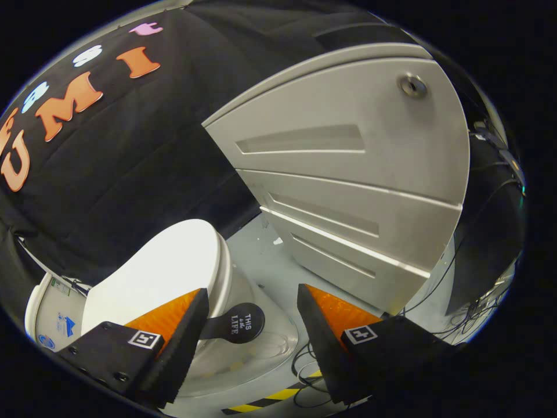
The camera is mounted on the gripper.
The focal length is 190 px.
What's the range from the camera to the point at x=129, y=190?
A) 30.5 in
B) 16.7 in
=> A) 30.5 in
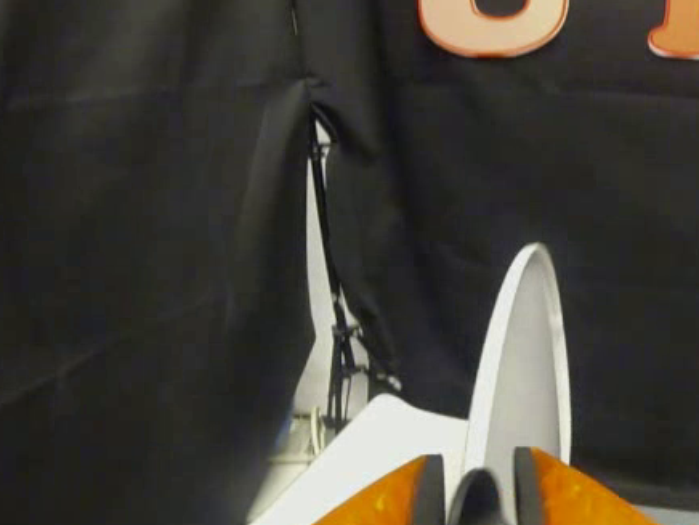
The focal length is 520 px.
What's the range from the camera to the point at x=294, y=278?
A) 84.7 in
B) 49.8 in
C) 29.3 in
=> B) 49.8 in
